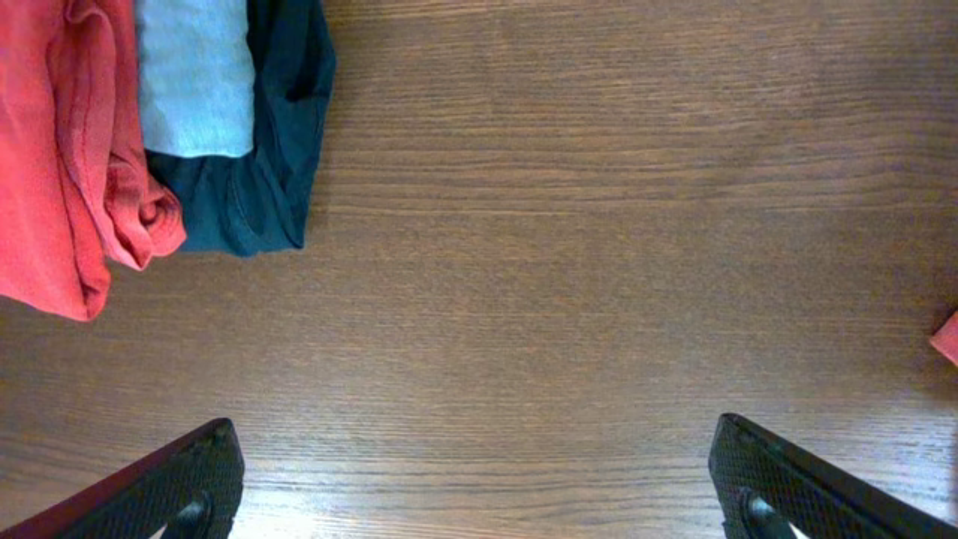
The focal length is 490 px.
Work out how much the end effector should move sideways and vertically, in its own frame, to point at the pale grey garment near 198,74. left 11.9 centimetres and up 5.7 centimetres
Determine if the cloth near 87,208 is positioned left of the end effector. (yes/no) yes
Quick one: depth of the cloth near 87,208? 20.4 centimetres
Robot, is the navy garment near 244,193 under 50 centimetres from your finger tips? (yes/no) yes
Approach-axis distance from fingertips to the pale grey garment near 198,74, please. 14.9 centimetres
